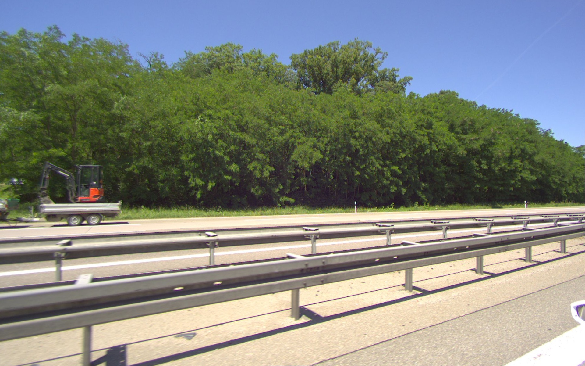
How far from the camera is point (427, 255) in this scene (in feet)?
13.6

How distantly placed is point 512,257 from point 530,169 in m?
66.8

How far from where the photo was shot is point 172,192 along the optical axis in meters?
29.5

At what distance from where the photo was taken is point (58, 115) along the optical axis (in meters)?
20.9

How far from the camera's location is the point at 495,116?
154 feet

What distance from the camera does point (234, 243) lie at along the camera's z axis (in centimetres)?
547

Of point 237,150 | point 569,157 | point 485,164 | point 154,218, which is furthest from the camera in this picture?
point 569,157

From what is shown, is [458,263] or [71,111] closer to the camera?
[458,263]

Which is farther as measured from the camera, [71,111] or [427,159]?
[427,159]

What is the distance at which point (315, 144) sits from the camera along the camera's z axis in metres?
32.4

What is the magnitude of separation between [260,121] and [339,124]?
12.1 metres

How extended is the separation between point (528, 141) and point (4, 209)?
66707 millimetres

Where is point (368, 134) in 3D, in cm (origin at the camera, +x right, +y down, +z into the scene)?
(1000, -658, 4079)

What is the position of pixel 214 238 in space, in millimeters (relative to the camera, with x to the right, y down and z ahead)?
(-1305, 843, 4914)

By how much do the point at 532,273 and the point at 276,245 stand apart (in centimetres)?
549

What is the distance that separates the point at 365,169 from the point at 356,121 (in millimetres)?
7151

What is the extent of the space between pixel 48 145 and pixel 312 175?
82.7ft

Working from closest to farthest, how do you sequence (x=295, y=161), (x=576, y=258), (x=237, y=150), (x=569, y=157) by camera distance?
(x=576, y=258) → (x=237, y=150) → (x=295, y=161) → (x=569, y=157)

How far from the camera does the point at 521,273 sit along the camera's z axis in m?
5.39

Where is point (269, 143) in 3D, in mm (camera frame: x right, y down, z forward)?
(-2507, -3984, 29960)

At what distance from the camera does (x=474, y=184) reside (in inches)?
1853

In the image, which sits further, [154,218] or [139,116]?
[139,116]

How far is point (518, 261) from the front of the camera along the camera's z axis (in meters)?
6.32
